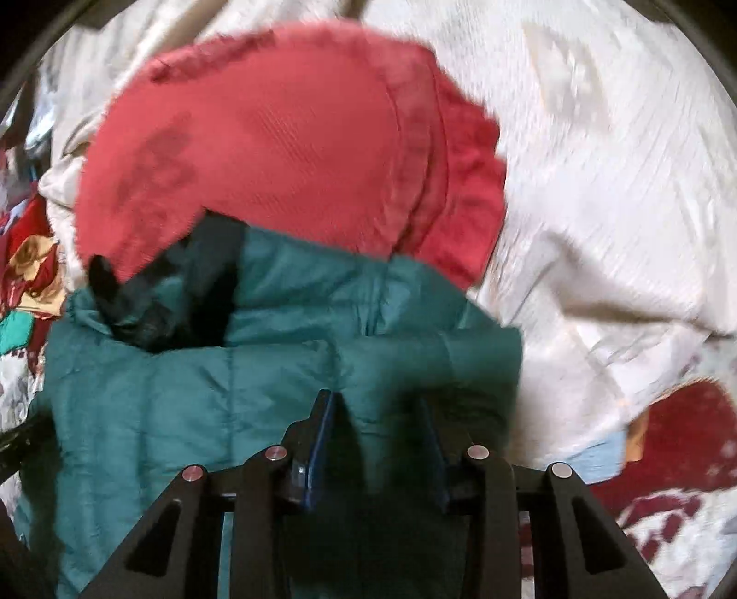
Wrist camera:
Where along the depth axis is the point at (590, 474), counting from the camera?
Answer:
5.5 in
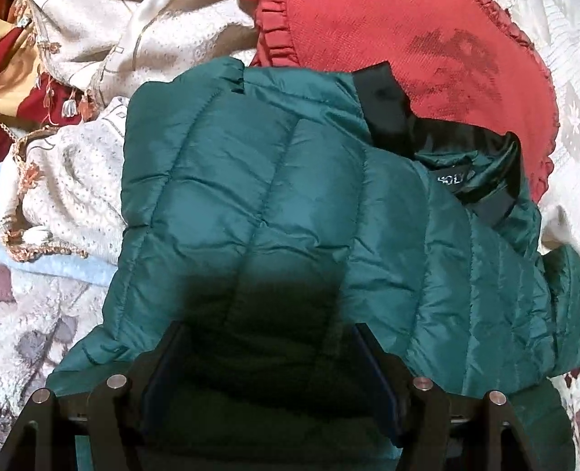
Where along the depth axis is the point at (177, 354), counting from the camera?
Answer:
3.5 in
